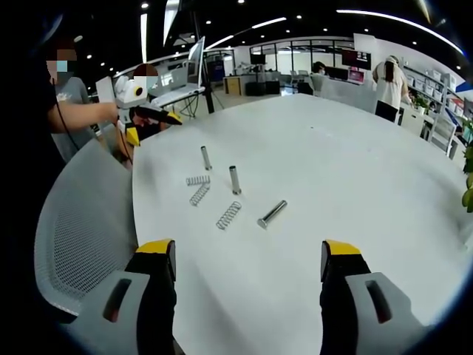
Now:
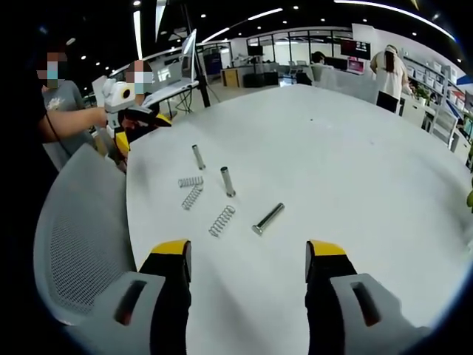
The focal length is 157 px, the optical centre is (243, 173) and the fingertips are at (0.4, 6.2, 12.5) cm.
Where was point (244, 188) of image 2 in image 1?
[249, 188]
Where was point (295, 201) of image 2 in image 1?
[297, 199]
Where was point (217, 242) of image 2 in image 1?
[224, 235]
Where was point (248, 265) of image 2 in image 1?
[254, 256]
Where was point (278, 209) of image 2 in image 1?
[282, 206]
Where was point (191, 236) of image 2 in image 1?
[199, 229]
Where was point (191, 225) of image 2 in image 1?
[198, 219]
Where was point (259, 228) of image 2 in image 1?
[264, 222]
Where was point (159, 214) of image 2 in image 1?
[166, 210]
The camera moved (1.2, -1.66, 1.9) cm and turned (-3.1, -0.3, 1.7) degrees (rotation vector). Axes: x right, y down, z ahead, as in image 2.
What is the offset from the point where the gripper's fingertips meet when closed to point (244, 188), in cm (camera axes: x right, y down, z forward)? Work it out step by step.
In image 1: (249, 188)
Lens distortion: small
Without the rotation = (249, 188) rotated by (3.1, 0.3, -1.7) degrees = (250, 179)
Parallax in y = 179 − 188 = -9 px, too small to triangulate
Depth by eye ≈ 27.5 cm
Right of the camera = (x − centre x) × depth ÷ focal length = (244 − 243) × 27.5 ÷ 157 = 0.2 cm
Down from the camera = (y − centre y) × depth ÷ focal length = (188 − 173) × 27.5 ÷ 157 = 2.6 cm
From the fingertips = (right, down, depth) − fingertips = (0.2, 2.6, 27.5) − (0.4, 6.2, 12.5) = (-0.2, -3.6, 15.0) cm
Is that point where the fingertips would close? no
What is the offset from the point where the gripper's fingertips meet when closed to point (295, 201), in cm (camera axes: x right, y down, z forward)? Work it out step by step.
In image 1: (297, 199)
Lens distortion: small
Without the rotation = (297, 199) rotated by (3.1, 0.3, -1.7) degrees = (298, 189)
Parallax in y = 189 − 201 = -12 px
Pixels from centre = 189 − 173 = 16 px
Depth = (focal length × move down − pixels from centre × move ahead) ÷ parallax = (157 × (-1.66) − 16 × 1.9) ÷ (-12) = (-260.62 − 30.4) ÷ (-12) = -291.02 ÷ (-12) = 24.3 cm
Right of the camera ≈ 8.5 cm
Down from the camera ≈ 4.6 cm
From the fingertips = (right, down, depth) − fingertips = (8.5, 4.6, 24.3) − (0.4, 6.2, 12.5) = (8.1, -1.6, 11.8) cm
Is that point where the fingertips would close? no
